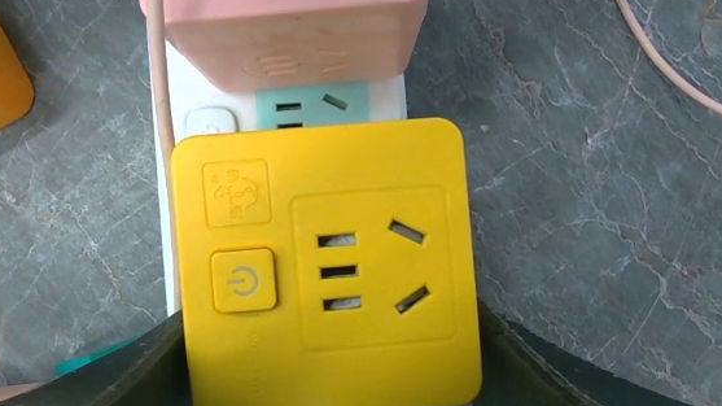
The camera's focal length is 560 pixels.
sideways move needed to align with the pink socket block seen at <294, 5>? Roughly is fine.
0.01 m left
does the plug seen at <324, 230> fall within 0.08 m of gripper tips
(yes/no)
Yes
